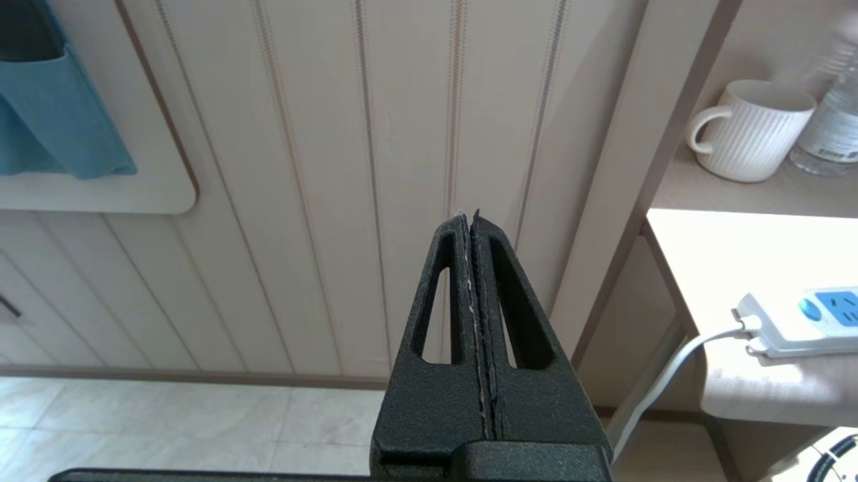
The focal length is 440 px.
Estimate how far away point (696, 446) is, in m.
0.948
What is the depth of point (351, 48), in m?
0.514
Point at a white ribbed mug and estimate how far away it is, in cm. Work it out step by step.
Position in the image: (761, 112)
Edge pixels: (715, 174), (772, 83)
Size in pixels = √((772 - 715)² + (174 - 83)²) = 107 px
Actual size ≈ 11.6 cm
Distance = focal length · actual size / size in pixels = 440 · 11.6 / 107 = 47.7 cm
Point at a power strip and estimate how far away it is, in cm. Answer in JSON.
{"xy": [808, 316], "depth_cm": 32.4}
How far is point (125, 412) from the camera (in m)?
0.978
